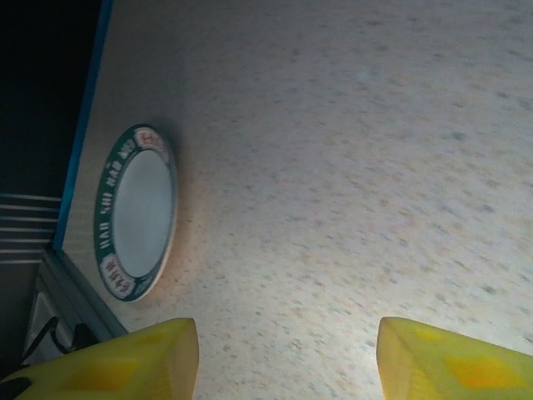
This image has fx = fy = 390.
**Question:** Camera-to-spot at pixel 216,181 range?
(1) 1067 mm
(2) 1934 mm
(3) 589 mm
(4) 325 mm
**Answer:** 4

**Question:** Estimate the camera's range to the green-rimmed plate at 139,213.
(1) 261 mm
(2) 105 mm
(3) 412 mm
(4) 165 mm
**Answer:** 3

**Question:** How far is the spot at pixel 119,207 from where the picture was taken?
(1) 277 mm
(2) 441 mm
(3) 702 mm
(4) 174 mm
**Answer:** 2

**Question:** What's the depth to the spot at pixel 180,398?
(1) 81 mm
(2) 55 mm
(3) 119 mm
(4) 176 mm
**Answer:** 1

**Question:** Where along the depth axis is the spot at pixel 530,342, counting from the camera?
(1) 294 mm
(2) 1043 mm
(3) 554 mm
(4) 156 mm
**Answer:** 4

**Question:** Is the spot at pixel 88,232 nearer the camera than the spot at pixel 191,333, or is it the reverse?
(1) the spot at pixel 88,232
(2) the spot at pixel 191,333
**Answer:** 2

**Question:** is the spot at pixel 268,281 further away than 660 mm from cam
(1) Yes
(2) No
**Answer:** 2

